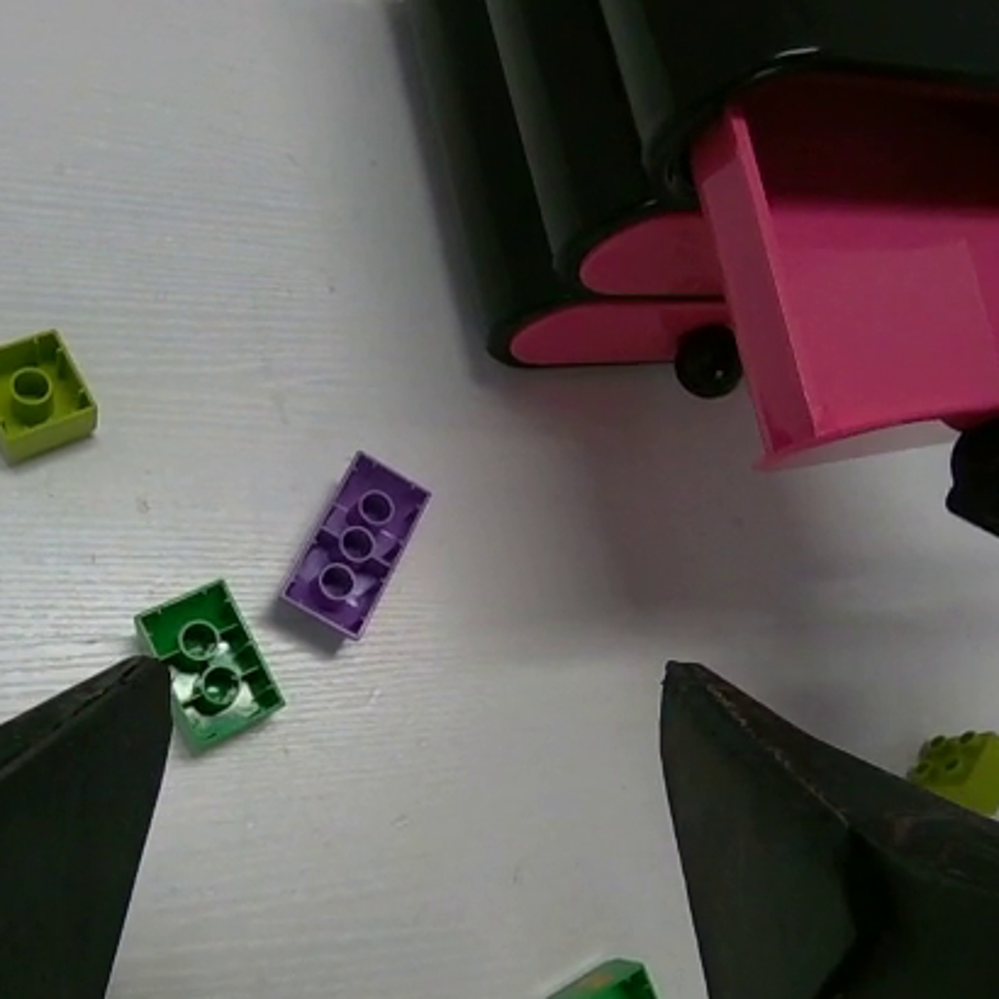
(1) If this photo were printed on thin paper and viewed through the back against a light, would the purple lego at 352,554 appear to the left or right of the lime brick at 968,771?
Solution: right
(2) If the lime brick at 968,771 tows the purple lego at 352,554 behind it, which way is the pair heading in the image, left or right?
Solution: right
